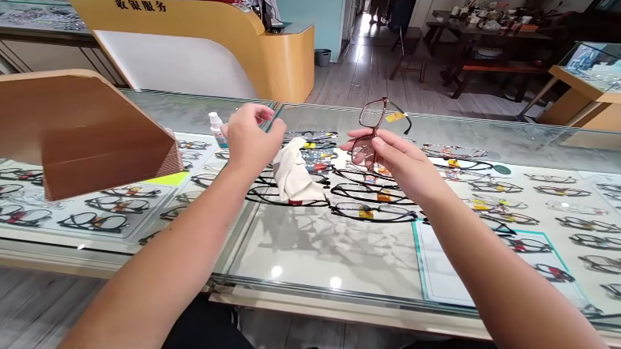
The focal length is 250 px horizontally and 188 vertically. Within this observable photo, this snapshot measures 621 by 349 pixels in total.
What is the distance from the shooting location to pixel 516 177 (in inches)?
29.64

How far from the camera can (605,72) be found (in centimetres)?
151.1

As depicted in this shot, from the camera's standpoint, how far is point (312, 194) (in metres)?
0.438

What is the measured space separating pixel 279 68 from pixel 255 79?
0.736ft

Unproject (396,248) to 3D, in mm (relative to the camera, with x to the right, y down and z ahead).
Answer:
(197, 216, 611)

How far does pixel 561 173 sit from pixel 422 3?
15.294 feet

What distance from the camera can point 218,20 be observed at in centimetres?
139.5

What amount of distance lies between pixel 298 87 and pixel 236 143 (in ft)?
6.254

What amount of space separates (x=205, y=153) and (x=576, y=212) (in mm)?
1123

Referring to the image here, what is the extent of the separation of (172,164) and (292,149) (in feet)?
0.766

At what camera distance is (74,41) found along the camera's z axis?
2237 mm

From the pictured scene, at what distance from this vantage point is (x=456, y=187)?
2.410 feet

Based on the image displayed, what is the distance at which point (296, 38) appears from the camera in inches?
63.44

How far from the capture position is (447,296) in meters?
0.539

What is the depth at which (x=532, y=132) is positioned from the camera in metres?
0.918

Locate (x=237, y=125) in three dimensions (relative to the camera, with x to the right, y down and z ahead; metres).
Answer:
(-0.111, -0.099, 0.368)

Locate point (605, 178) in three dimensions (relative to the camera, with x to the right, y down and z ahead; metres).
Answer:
(0.978, 0.023, 0.773)
